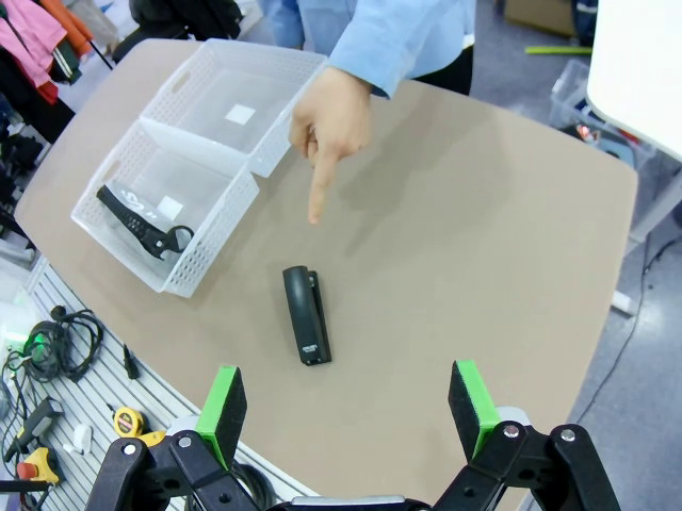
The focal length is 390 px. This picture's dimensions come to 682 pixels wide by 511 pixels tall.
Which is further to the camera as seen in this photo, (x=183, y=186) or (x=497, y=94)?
(x=497, y=94)

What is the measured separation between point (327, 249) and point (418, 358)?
0.603ft

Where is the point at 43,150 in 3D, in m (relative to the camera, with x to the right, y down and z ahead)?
(-2.463, -0.928, 2.412)

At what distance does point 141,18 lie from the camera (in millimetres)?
1915

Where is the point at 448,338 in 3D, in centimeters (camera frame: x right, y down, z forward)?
(12.6, 8.9, 43.9)

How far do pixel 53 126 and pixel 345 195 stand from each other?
189.9 centimetres

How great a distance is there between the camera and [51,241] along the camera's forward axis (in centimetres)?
65.2

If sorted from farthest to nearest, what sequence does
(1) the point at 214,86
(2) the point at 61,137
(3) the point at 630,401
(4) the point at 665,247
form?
(4) the point at 665,247 > (3) the point at 630,401 > (2) the point at 61,137 > (1) the point at 214,86

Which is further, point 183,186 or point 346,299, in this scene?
point 183,186

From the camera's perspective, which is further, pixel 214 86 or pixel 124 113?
pixel 124 113

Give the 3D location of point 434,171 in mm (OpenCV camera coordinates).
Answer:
(129, -127, 519)

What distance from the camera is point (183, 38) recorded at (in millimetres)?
2028

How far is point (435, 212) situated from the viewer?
1.633ft

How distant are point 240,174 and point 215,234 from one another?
0.299ft

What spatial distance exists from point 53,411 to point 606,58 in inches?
53.02

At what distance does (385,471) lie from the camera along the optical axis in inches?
15.70

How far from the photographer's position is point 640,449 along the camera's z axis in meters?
0.987

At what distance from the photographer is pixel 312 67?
573 millimetres

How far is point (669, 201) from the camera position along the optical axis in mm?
684

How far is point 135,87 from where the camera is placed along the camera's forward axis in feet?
2.508

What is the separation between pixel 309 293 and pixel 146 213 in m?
0.322

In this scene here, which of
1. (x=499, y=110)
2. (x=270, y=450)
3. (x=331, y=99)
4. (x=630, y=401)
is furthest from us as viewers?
(x=630, y=401)

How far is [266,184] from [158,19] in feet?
7.057
